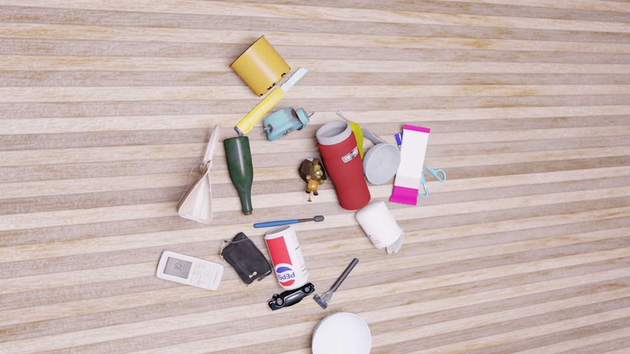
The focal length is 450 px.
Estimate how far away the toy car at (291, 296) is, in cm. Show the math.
Edges: (268, 304), (314, 289)
Actual span across the line of sight ≈ 11.3 cm
Span in pixels = √((314 − 268)² + (304 − 289)²) = 48 px
Distance = focal length × actual span ÷ span in pixels = 450 × 11.3 ÷ 48 = 105.9 cm
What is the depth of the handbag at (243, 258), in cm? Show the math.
Edges: (225, 240), (260, 280)
Actual span across the line of sight ≈ 11.9 cm
Span in pixels = √((260 − 225)² + (280 − 240)²) = 53 px
Distance = focal length × actual span ÷ span in pixels = 450 × 11.9 ÷ 53 = 101.0 cm
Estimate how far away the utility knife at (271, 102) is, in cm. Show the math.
Edges: (237, 133), (303, 68)
Actual span across the line of sight ≈ 21.3 cm
Span in pixels = √((303 − 237)² + (133 − 68)²) = 93 px
Distance = focal length × actual span ÷ span in pixels = 450 × 21.3 ÷ 93 = 103.1 cm
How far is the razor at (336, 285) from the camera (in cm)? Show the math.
Edges: (359, 260), (316, 302)
Actual span across the line of sight ≈ 14.4 cm
Span in pixels = √((359 − 316)² + (302 − 260)²) = 60 px
Distance = focal length × actual span ÷ span in pixels = 450 × 14.4 ÷ 60 = 108.0 cm
